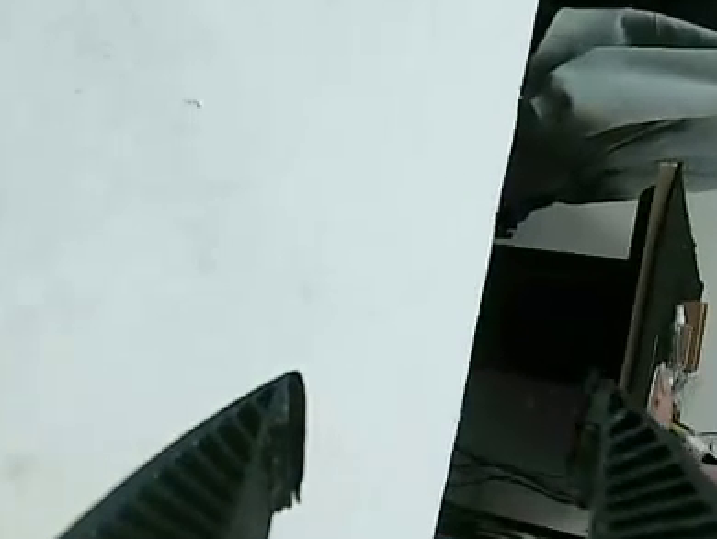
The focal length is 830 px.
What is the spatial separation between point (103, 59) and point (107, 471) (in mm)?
108

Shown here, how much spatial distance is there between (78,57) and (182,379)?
9.7cm

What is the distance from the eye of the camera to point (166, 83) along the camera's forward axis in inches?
8.66

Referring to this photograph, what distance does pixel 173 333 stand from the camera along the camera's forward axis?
0.785 ft

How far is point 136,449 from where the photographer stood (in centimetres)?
23.5

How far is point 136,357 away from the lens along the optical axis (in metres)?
0.228

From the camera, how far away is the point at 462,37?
15.39 inches

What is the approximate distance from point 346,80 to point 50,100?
134 millimetres

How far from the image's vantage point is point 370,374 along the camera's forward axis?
365 mm

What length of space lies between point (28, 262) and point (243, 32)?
96 millimetres

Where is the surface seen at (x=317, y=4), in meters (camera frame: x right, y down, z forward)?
(-0.014, -0.088, 0.282)

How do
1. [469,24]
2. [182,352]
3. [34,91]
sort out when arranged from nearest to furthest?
[34,91], [182,352], [469,24]

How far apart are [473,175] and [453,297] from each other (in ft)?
0.210

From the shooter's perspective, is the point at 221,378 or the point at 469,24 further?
the point at 469,24

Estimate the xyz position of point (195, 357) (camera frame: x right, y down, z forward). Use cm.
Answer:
(-4.9, 2.7, 25.0)

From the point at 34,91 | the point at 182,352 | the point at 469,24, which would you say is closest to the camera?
the point at 34,91

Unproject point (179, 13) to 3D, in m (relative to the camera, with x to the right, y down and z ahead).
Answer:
(-0.047, -0.067, 0.223)

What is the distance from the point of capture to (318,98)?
287 mm

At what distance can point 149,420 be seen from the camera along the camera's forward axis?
0.237 metres

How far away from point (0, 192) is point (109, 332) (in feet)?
0.164

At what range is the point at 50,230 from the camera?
195 mm
